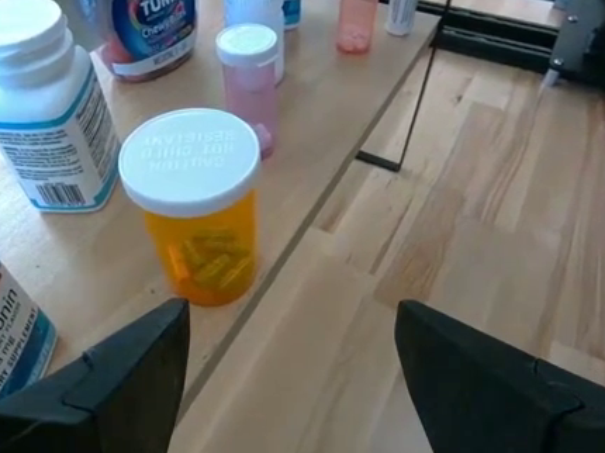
If the orange jar started tipping sideways toward the white bottle at (x=42, y=111), which side of the orange jar, left or right as the camera sees it, would need a brace? left
If y coordinates were measured upward from the bottom edge of the photo, which of the white bottle at (x=42, y=111) or the pink bottle at (x=246, y=41) would have the smaller y? the white bottle
If the arm slides the orange jar to the left in the image, does that move it toward or away from the white bottle at (x=42, y=111)? toward
If you swept your eyes down from the top edge of the picture, which of the orange jar or the pink bottle at (x=246, y=41) would you come to first? the pink bottle
